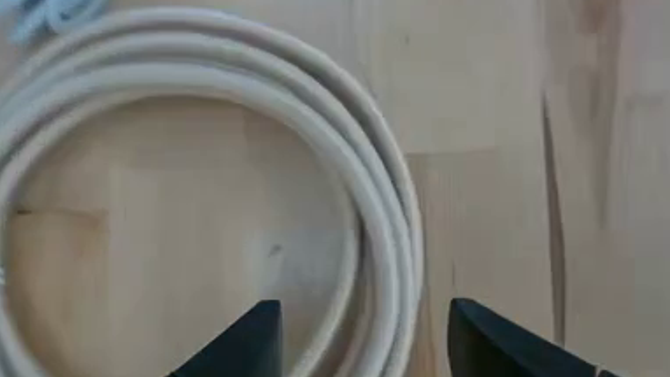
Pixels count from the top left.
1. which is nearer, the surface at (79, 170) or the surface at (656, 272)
The surface at (656, 272)
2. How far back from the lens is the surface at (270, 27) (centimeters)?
Approx. 18.0 centimetres
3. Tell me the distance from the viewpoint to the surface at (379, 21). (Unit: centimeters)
Approx. 17.5 centimetres
